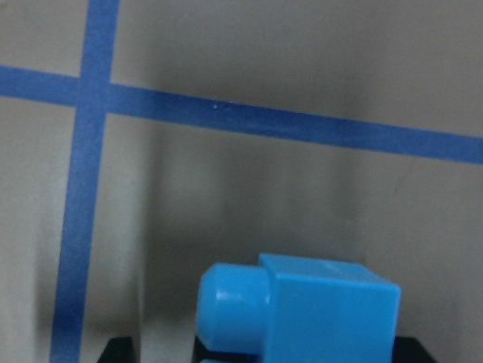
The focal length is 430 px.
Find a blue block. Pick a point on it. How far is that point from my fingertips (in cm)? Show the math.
Where the fingertips would meet: pixel (265, 343), depth ≈ 16.0 cm
Blue block: pixel (315, 320), depth ≈ 12.3 cm
Ahead = object depth - fingertip depth = 12.3 - 16.0 = -3.7 cm
Right of the fingertips ≈ 1.1 cm
Down from the fingertips ≈ -2.0 cm
Straight-line distance = √(ahead² + right² + down²) = √((-3.7)² + 1.1² + (-2.0)²) = 4.3 cm
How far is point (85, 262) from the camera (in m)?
0.15
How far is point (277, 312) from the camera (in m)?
0.12
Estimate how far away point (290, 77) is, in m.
0.15
